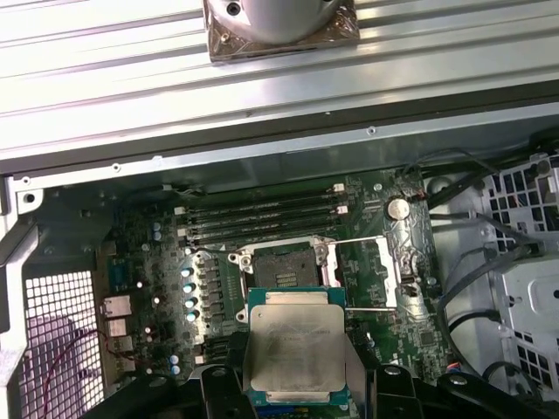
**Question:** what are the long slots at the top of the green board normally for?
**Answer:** holding memory modules

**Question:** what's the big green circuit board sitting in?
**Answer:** an open metal computer case

**Question:** Please tell me the depth of the spot at (195, 171) as seen from the camera.
**Answer:** Its depth is about 261 mm.

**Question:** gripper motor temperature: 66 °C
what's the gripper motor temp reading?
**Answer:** 66 °C

**Question:** How far away from the viewer does the cpu at (295, 348) sit?
**Answer:** I'd estimate 157 mm.

**Question:** Is the point at (389, 280) more in the foreground than the spot at (341, 256)? (yes/no)
**Answer:** Yes.

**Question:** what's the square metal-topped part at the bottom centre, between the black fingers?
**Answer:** It's a CPU held in the gripper.

